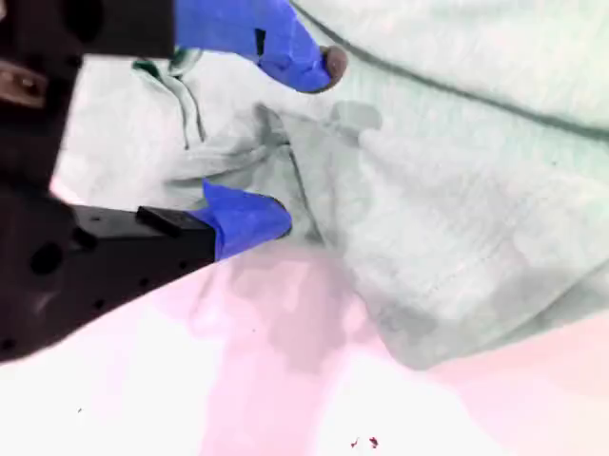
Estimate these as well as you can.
Input: Between the spot at pixel (x=477, y=414) and the spot at pixel (x=534, y=410), what's the distance? I need it in centimeters. Tell me briefly.
Output: Around 1.7 cm.
Input: What's the distance from my viewpoint to the spot at pixel (x=548, y=408)? I need it in centimeters. Tell me briefly.
Output: Close to 12.0 cm.
Input: depth of the spot at pixel (x=446, y=403)
I need it in centimeters. Tell me briefly.
Output: Looks like 13.6 cm.
Input: How far away does the spot at pixel (x=576, y=427) sit from the point where this was shot? I need it in centimeters. Answer in a sentence.
Output: That's 11.7 cm.
Input: Now find how far the spot at pixel (x=587, y=425) is from the spot at pixel (x=548, y=408). I need it in centimeters. Answer in a sentence.
Output: I'd say 1.0 cm.
Input: Is the spot at pixel (x=587, y=425) in excess of 4.7 cm from the lens?
Output: yep
